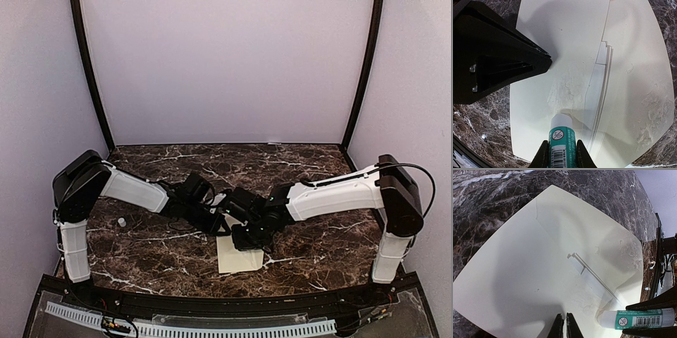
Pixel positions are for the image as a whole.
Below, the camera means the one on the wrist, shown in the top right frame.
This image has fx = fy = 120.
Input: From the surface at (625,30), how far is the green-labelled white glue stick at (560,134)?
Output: ~105 millimeters.
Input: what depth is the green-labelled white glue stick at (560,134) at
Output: ~85 millimeters.
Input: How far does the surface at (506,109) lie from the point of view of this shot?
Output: ~134 millimeters.
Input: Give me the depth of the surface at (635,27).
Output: ~88 millimeters.
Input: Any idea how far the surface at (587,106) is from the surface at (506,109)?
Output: ~95 millimeters.
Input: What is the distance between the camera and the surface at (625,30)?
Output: ~91 millimeters.
